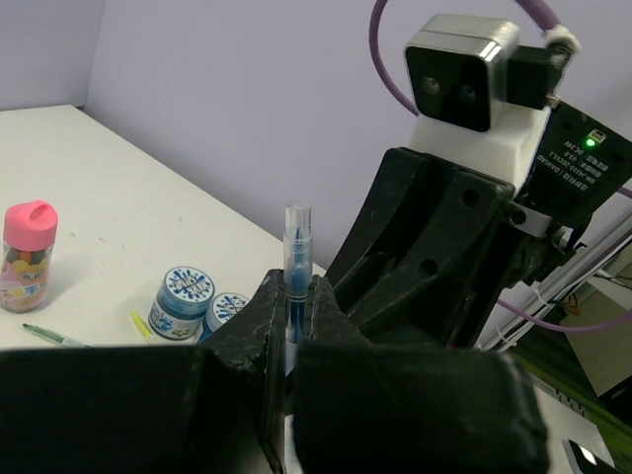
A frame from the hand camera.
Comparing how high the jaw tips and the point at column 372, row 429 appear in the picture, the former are higher.
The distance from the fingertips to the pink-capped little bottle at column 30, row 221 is 0.34 m.
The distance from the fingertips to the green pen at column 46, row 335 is 0.39 m.
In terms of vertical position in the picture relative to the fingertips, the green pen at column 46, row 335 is further down.
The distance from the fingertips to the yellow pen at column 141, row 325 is 0.40 m.
